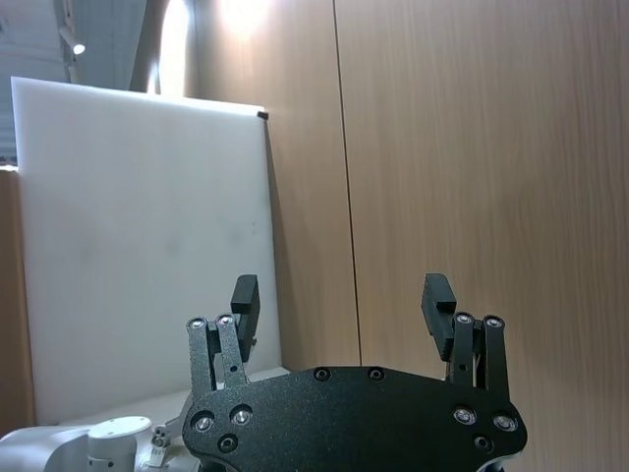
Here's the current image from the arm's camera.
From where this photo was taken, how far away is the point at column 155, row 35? 2.088m
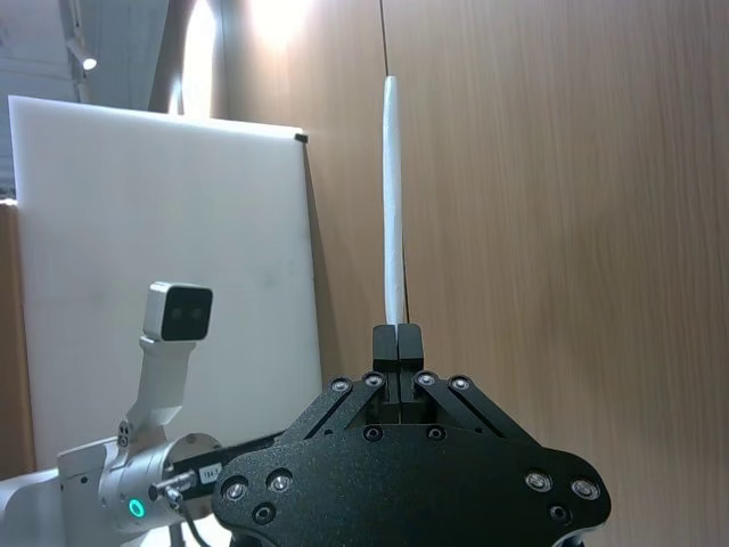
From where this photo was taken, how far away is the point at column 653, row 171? 0.367m
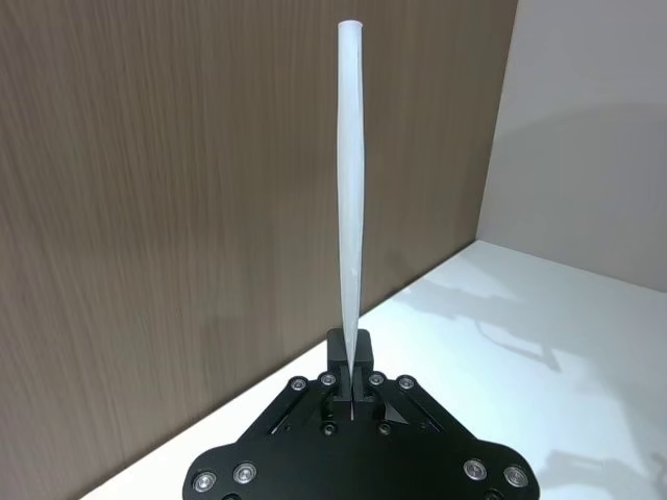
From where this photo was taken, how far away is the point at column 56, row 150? 0.213m
